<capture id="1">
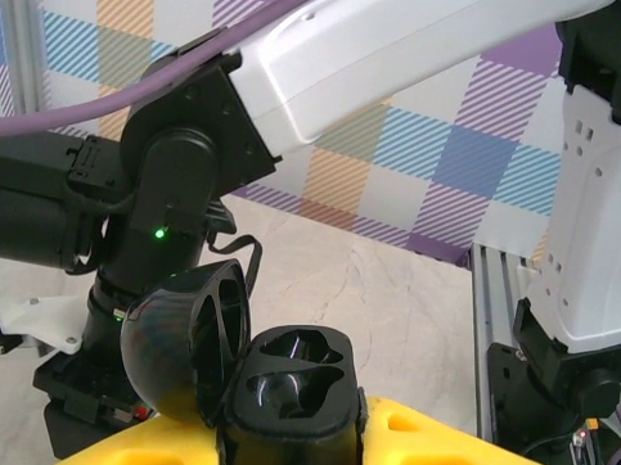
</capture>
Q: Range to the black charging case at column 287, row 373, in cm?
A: 8.4 centimeters.
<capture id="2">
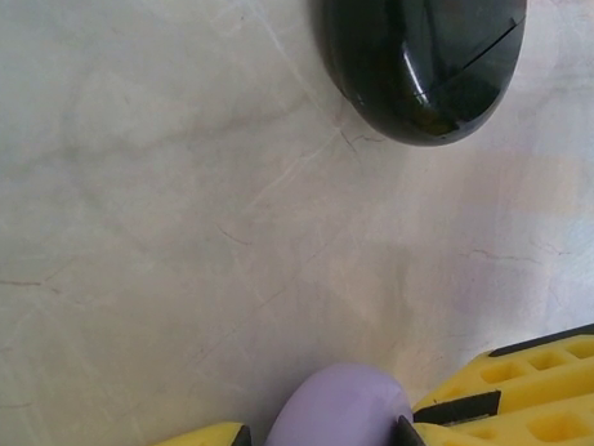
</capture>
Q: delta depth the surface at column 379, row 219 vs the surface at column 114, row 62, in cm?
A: 4.7 centimeters.
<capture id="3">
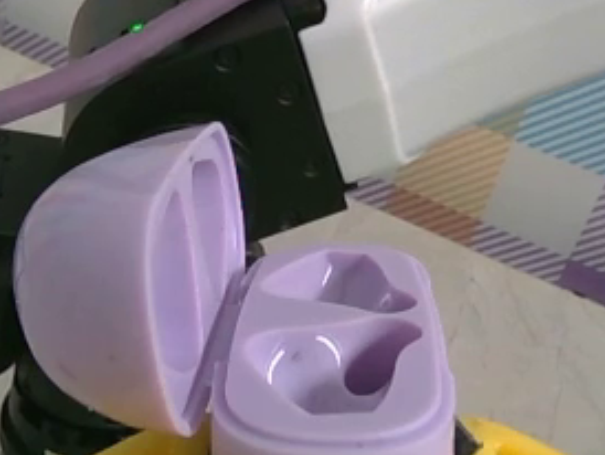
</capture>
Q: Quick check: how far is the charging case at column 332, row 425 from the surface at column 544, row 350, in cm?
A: 61.1 centimeters.
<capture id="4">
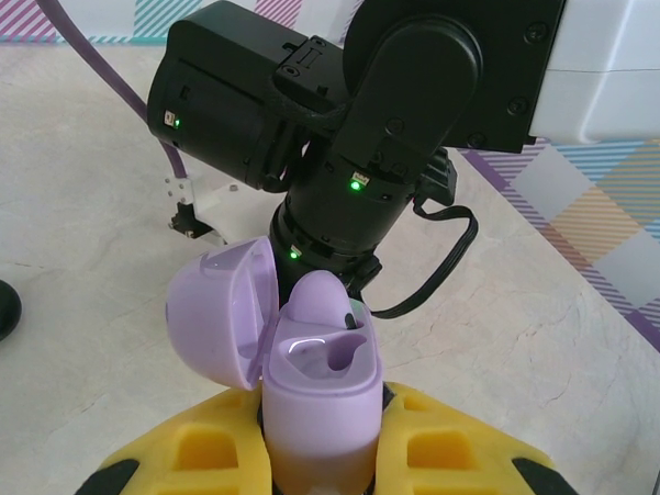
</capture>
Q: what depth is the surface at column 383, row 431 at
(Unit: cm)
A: 6.8 centimeters.
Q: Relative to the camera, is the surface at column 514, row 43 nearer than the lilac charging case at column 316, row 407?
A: No.
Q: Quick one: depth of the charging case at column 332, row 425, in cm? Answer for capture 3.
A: 7.3 centimeters.
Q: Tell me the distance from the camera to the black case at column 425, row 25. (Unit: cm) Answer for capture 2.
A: 8.1 centimeters.
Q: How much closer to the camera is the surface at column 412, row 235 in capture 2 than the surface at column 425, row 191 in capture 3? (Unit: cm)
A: 69.1 centimeters.
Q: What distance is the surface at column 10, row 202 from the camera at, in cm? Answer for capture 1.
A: 24.5 centimeters.
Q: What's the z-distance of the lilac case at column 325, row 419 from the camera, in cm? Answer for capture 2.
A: 8.0 centimeters.
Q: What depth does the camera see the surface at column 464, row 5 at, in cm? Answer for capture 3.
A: 20.7 centimeters.
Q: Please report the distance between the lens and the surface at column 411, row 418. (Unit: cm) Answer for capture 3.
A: 7.3 centimeters.
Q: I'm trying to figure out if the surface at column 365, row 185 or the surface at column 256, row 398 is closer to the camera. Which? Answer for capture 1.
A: The surface at column 256, row 398.
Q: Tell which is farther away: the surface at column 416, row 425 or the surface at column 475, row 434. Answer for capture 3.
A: The surface at column 475, row 434.
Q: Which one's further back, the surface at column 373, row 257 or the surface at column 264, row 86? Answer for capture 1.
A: The surface at column 373, row 257.
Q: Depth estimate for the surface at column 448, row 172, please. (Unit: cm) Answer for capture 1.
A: 71.7 centimeters.
